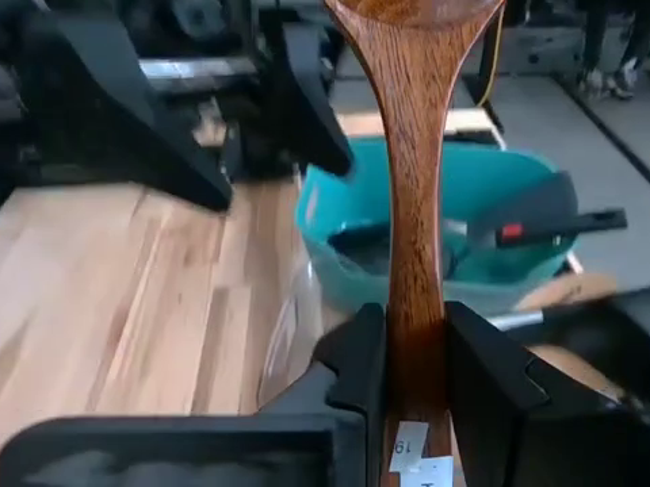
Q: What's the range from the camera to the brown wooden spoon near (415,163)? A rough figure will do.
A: Close to 9 cm.
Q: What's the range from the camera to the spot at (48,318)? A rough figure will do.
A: Close to 52 cm.
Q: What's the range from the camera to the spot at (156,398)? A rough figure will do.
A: Close to 44 cm.
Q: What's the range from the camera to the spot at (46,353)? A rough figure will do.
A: Close to 48 cm.
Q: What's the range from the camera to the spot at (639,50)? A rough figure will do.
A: Close to 269 cm.
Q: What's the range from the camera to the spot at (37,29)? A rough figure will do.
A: Close to 15 cm.
